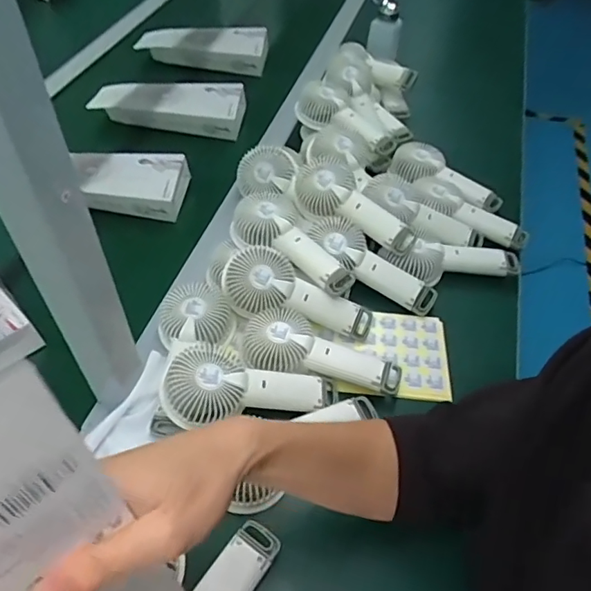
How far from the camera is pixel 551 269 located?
1.526 m

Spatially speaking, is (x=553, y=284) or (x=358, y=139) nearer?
(x=358, y=139)

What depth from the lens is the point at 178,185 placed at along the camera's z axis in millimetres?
725

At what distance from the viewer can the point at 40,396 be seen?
176 millimetres

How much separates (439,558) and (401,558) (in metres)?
0.034

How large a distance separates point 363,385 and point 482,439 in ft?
0.662

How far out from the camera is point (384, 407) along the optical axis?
1.863 feet

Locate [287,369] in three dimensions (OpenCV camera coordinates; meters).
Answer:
(-0.009, 0.081, 0.561)

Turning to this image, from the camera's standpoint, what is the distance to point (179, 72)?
970 millimetres

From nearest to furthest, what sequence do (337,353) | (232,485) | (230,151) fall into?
(232,485) < (337,353) < (230,151)

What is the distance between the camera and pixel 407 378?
22.75 inches

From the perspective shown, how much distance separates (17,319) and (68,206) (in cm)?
27.6

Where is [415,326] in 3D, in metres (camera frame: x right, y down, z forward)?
(0.146, 0.038, 0.622)

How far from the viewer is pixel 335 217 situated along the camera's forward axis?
66.6cm

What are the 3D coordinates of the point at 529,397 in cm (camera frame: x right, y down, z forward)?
(15.7, 6.9, 34.3)

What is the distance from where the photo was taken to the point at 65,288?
39.7 cm

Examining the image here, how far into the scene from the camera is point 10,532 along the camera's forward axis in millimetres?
197

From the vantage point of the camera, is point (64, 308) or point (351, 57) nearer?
point (64, 308)

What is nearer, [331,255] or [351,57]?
[331,255]

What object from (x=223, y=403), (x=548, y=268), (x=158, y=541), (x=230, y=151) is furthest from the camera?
(x=548, y=268)

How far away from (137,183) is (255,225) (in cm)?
20.3

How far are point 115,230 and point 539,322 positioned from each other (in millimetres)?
1291

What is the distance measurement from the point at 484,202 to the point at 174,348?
1.551ft
